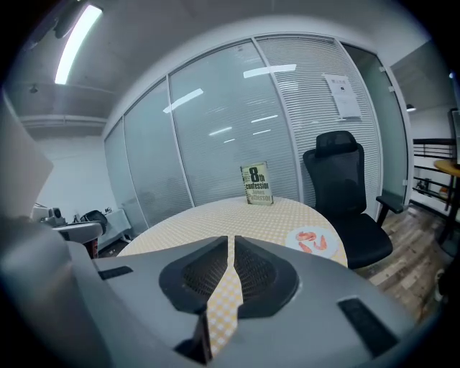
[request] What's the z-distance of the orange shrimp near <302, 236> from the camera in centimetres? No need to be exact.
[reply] 29 cm.
